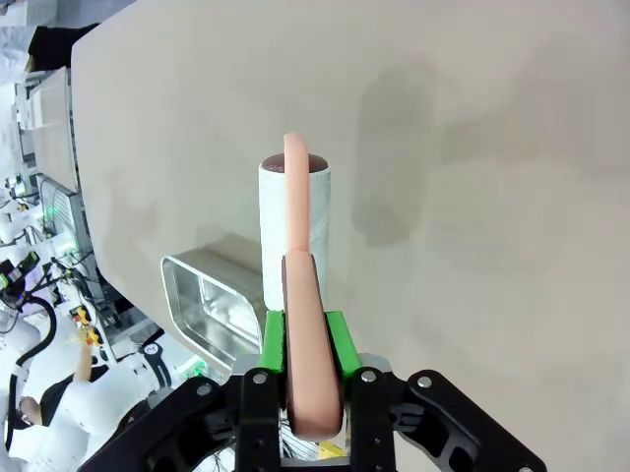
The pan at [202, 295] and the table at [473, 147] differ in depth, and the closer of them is the table.
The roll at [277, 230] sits 20.2 cm from the camera.
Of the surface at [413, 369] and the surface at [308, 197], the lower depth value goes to the surface at [308, 197].
